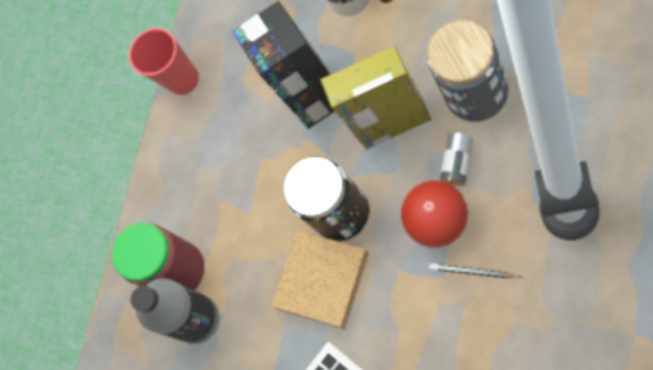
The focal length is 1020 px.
Let me know the depth of the jar at [468, 71].
1.19 m
Let me know the depth of the battery at [455, 159].
1.29 m
Let me know the depth of pixel [321, 282].
1.30 m
